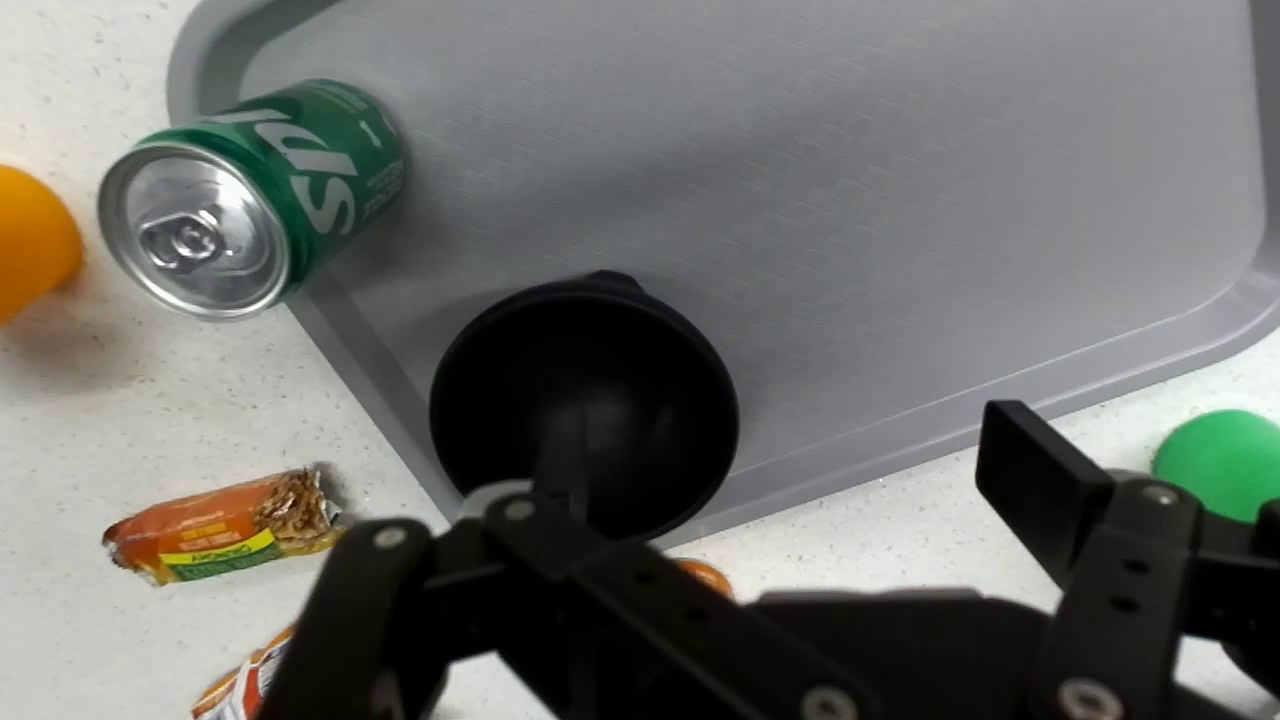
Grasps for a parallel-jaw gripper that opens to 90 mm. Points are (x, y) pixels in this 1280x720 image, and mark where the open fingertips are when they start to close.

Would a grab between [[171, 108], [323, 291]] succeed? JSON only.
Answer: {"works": true}

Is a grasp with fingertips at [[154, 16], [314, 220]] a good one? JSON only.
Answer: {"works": false, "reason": "finger_hits_object"}

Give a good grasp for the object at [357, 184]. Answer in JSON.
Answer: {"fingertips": [[163, 91], [329, 303]]}

